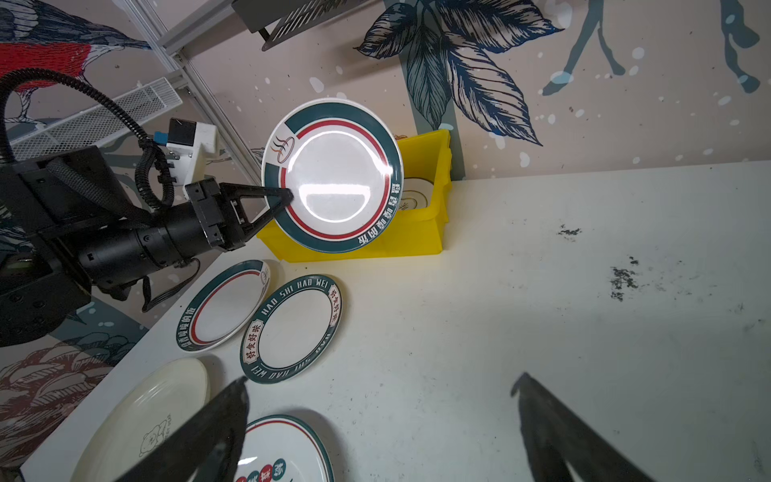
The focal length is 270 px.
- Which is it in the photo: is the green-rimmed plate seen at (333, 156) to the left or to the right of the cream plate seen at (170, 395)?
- right
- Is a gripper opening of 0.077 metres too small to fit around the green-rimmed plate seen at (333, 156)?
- yes
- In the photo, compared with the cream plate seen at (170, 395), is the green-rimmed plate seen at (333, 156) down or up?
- up
